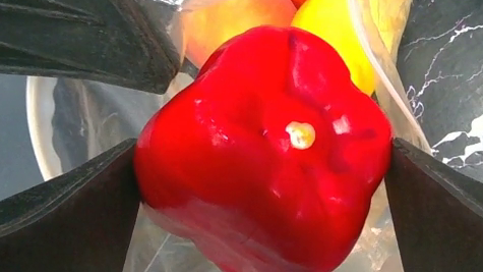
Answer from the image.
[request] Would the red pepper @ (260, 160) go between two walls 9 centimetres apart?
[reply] yes
